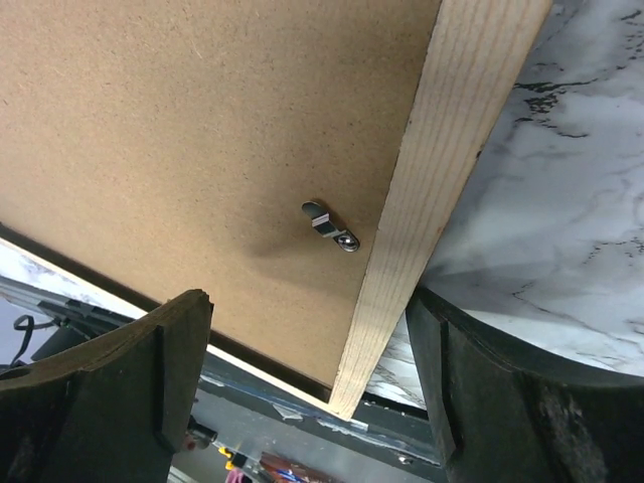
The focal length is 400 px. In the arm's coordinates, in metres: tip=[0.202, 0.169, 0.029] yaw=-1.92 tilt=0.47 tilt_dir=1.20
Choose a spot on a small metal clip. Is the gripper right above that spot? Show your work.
Small metal clip: at (327, 226)
Going straight down, the gripper lands at: (323, 271)
Offset right in the image ≈ 0.003 m
Offset up in the image ≈ 0.029 m
Image right, in the arm's axes = (cos(yaw), sin(yaw)) = (cos(-1.92), sin(-1.92)) = (-0.342, -0.940)
Image up, in the arm's axes = (-sin(yaw), cos(yaw)) = (0.940, -0.342)
Move = offset right * image right + offset up * image up = 0.003 * (-0.342, -0.940) + 0.029 * (0.940, -0.342) = (0.026, -0.013) m
New position = tip + move = (0.202, 0.169) + (0.026, -0.013) = (0.228, 0.156) m
Distance to move = sqrt(0.026^2 + (-0.013)^2) = 0.029 m
Lined up (within 0.02 m)? 0.029 >= 0.02, so no
